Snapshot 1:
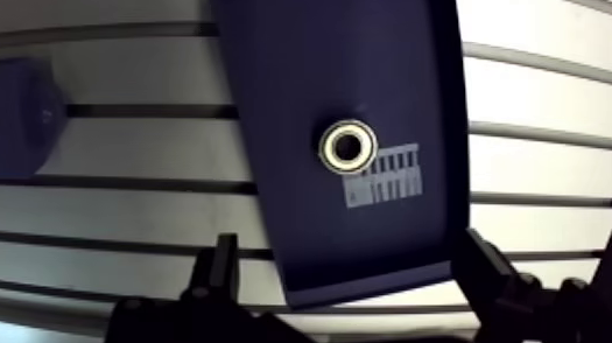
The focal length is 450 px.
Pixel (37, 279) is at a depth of 302mm.
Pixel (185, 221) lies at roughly 290mm from the camera.
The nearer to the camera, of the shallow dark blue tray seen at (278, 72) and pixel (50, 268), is the shallow dark blue tray seen at (278, 72).
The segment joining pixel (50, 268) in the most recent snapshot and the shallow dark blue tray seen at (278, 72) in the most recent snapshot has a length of 229mm.
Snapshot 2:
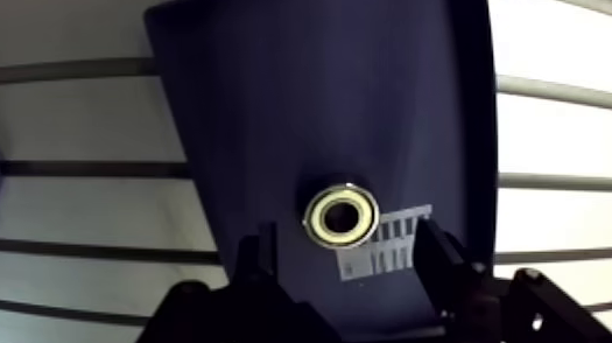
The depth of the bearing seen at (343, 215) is 206mm.
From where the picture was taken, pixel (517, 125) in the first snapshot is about 278mm away.
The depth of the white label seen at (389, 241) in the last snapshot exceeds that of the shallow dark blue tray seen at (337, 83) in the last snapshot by 35mm.
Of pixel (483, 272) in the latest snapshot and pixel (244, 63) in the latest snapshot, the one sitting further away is pixel (244, 63) in the latest snapshot.
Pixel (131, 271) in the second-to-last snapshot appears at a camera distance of 304mm.
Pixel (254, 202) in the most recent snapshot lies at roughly 205mm from the camera.
